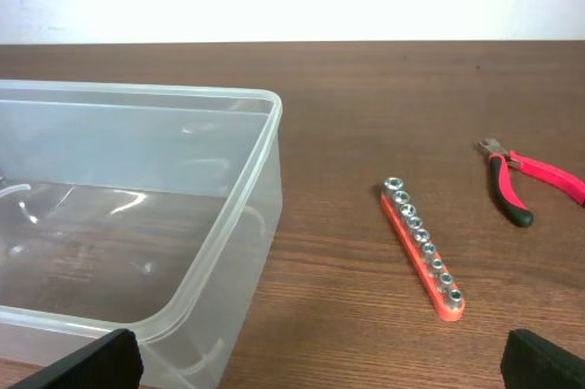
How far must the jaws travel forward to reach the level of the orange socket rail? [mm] 119 millimeters from the fingertips.
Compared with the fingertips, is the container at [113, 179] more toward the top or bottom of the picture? The container at [113, 179] is closer to the top edge than the fingertips.
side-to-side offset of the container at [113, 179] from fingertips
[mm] From here, 193 millimeters left.
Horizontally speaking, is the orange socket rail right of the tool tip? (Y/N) Y
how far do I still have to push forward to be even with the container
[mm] 261 millimeters ahead.
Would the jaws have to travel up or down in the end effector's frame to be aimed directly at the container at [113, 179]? Go down.
